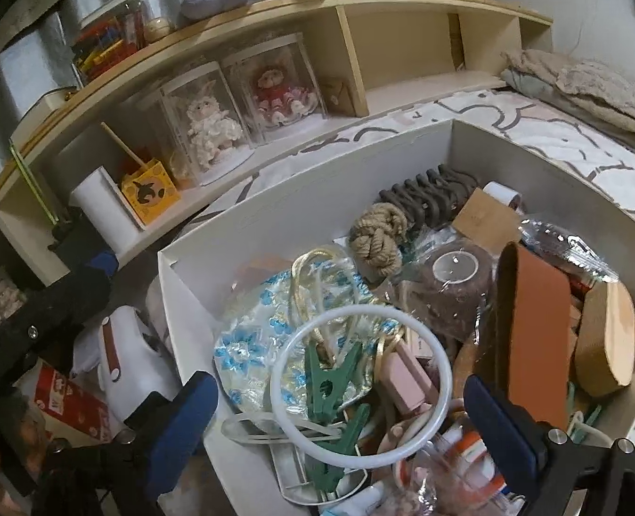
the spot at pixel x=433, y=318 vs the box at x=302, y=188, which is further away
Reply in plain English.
It's the box at x=302, y=188.

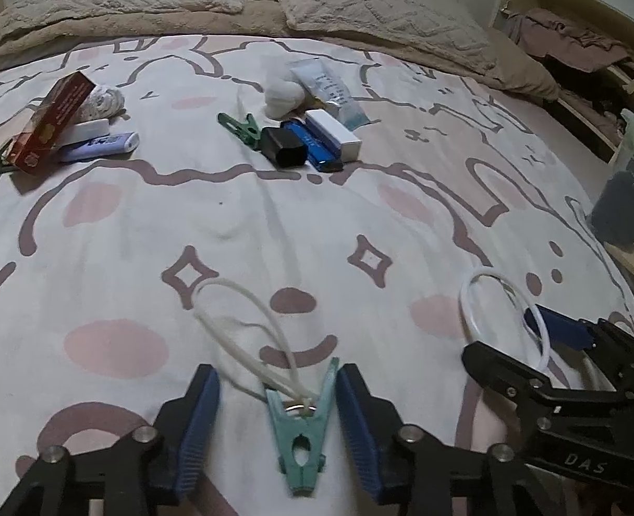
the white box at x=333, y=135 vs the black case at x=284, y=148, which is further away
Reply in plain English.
It's the white box.

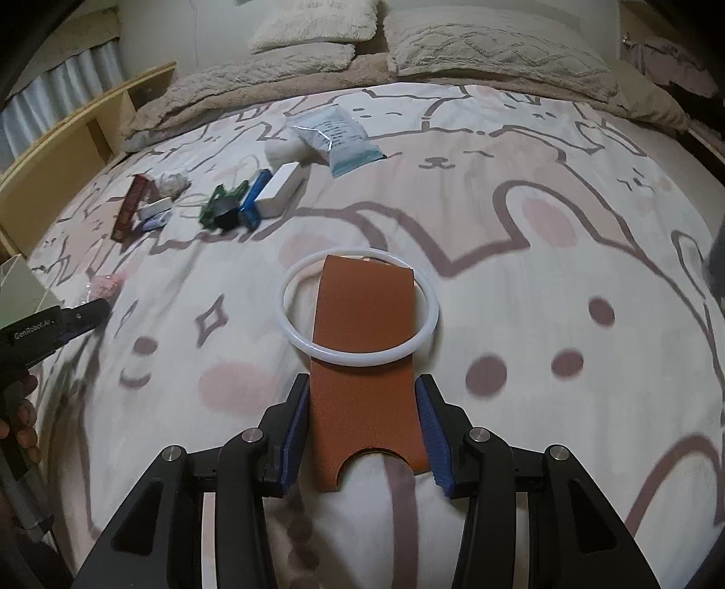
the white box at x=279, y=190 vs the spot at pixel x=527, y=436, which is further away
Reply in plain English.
It's the white box at x=279, y=190.

